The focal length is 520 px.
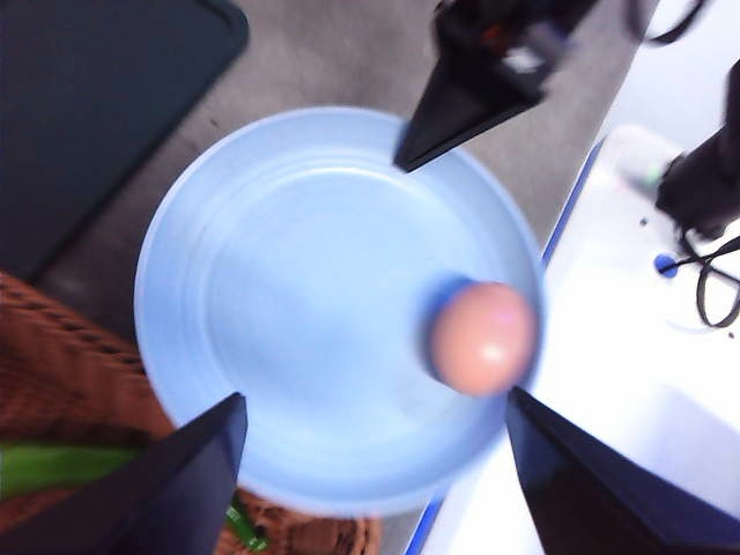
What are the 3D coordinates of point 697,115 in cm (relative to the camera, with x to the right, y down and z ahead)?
(27.6, -14.3, 46.5)

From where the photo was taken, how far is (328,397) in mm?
257

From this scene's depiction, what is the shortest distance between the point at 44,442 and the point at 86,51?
0.888ft

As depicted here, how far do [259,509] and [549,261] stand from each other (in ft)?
0.848

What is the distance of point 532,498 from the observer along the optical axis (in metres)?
0.109

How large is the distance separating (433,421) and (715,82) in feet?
1.431

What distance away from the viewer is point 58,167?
0.346m

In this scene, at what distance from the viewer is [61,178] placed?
1.128 feet

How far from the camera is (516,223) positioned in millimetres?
273

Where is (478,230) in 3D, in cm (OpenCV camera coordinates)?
(5.1, -2.5, 28.4)

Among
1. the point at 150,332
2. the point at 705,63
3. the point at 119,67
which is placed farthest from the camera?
the point at 705,63

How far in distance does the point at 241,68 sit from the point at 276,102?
0.038 metres

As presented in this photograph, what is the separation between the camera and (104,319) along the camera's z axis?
12.68 inches

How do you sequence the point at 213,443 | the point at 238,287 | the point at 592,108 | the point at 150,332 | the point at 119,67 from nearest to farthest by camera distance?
the point at 213,443, the point at 150,332, the point at 238,287, the point at 119,67, the point at 592,108

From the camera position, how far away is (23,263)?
1.057 feet

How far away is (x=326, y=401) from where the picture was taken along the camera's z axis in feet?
0.841

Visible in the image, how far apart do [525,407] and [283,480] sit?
0.150 meters

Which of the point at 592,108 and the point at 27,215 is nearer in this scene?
the point at 27,215

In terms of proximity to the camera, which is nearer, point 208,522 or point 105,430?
point 208,522

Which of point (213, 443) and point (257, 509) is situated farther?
point (257, 509)

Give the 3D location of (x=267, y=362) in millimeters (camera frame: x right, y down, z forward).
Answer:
(-57, 42, 257)

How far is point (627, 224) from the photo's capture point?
0.411 metres

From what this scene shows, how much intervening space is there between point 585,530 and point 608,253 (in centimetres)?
34.6
